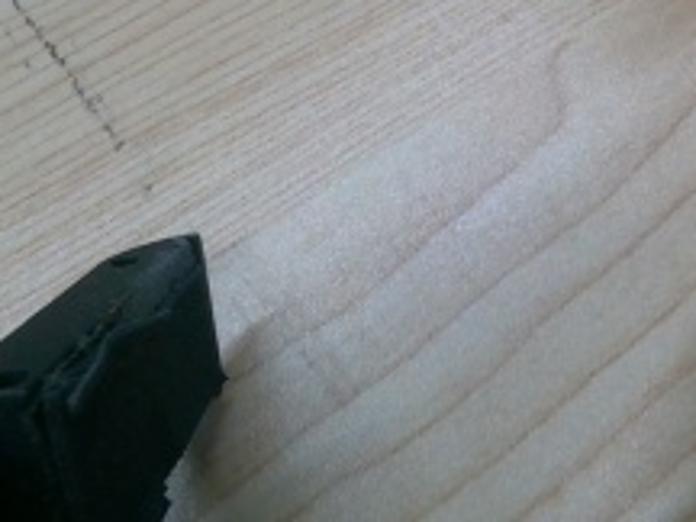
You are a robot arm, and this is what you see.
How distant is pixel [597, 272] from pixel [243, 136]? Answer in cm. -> 7 cm.
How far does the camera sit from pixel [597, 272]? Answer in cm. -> 11 cm.
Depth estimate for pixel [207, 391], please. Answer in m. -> 0.10 m.
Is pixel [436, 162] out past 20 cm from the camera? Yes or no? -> No.
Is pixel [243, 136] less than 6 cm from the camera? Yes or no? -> No.
